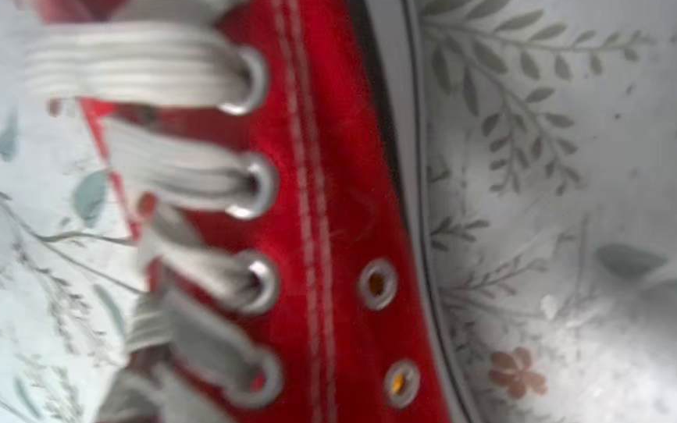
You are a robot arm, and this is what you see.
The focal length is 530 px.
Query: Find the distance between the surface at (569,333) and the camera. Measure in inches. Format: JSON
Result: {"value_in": 4.7}
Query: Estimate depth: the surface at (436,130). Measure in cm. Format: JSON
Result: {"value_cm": 12.5}
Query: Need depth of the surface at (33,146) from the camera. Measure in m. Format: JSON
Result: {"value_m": 0.201}
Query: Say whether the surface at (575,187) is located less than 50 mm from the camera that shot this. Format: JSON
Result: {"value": false}
